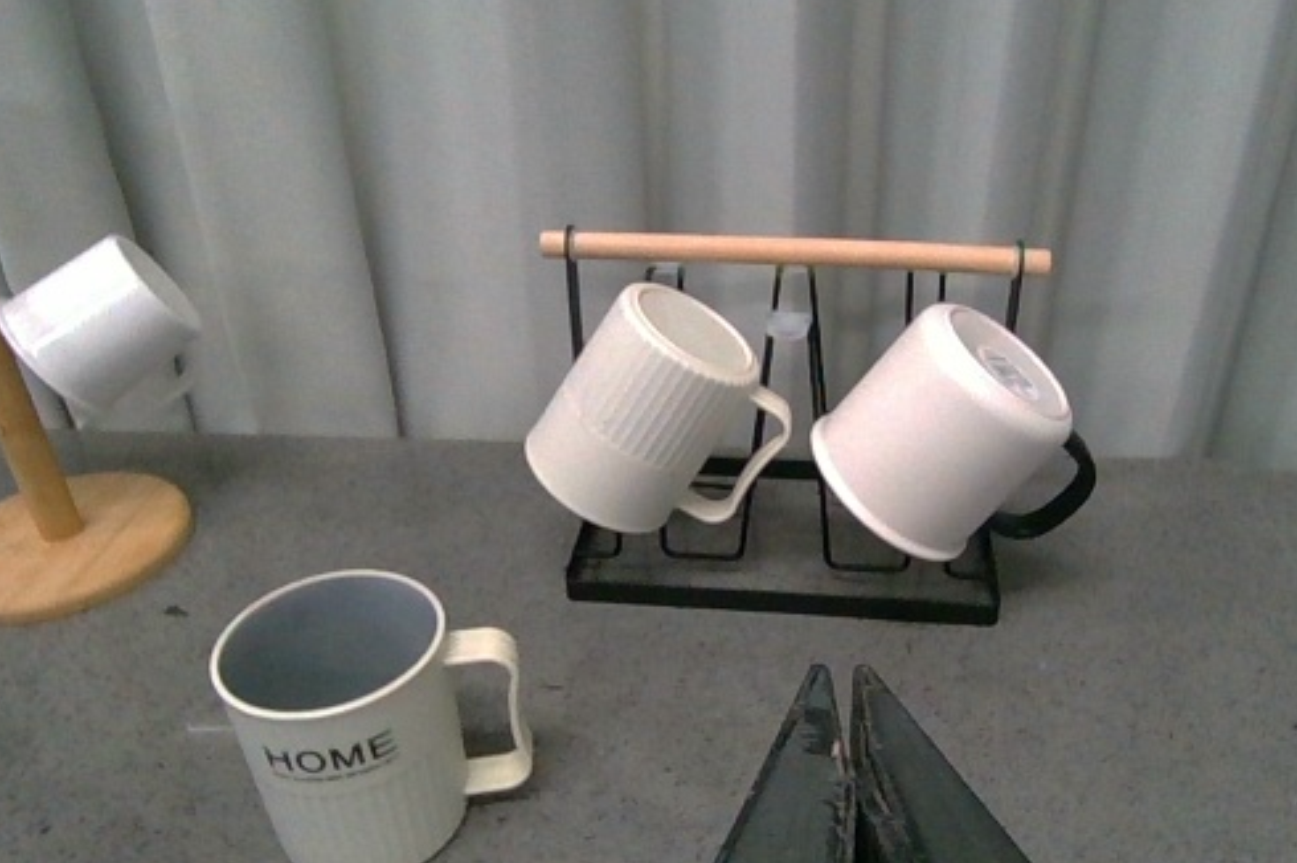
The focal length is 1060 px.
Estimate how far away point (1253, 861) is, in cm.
41.7
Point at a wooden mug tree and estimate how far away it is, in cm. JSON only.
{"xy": [56, 549], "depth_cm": 58.5}
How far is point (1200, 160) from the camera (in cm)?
59.7
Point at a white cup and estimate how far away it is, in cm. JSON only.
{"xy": [956, 414], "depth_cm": 45.2}
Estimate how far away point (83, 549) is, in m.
0.58
